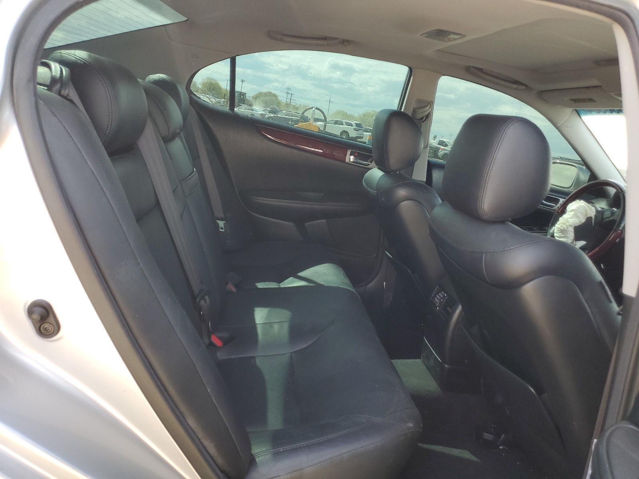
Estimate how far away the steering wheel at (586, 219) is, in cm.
190.9
